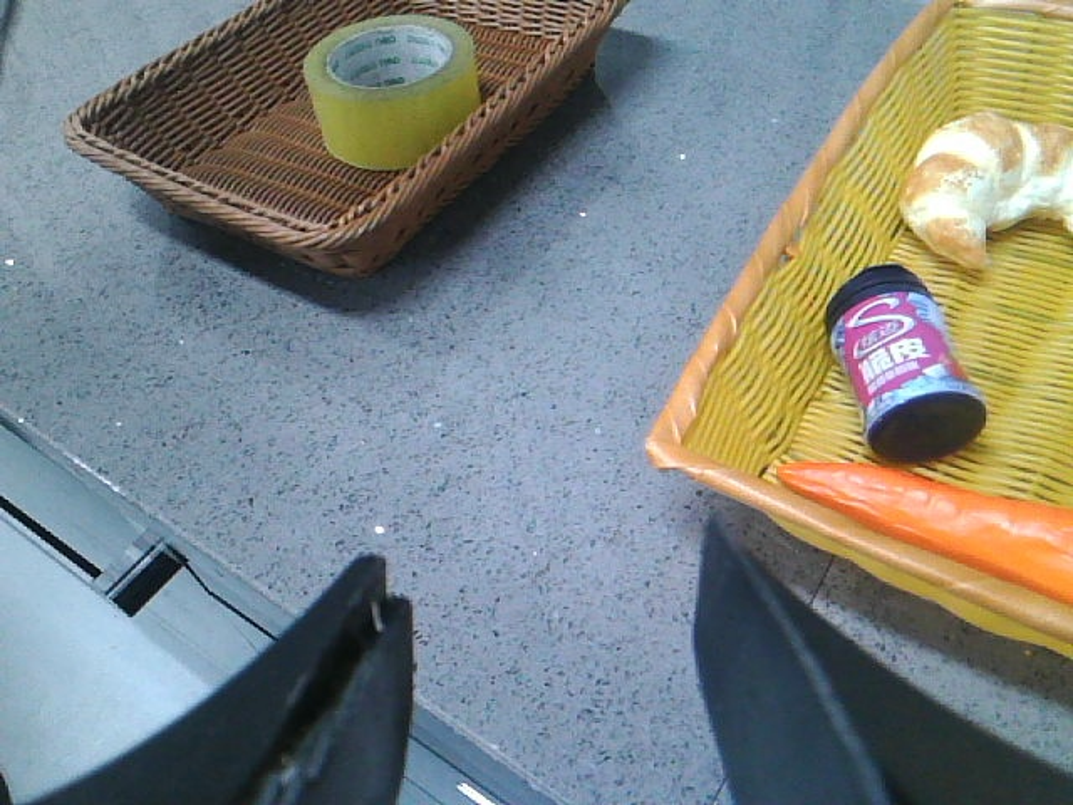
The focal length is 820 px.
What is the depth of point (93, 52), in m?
0.716
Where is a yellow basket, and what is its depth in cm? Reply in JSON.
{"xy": [761, 401], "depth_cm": 36.2}
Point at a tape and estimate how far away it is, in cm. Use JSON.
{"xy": [389, 79], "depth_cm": 55.2}
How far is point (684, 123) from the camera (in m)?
0.567
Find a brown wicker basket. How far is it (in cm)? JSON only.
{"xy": [210, 126], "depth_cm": 57.6}
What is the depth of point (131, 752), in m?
0.070
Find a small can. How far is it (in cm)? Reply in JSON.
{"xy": [922, 406], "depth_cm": 33.3}
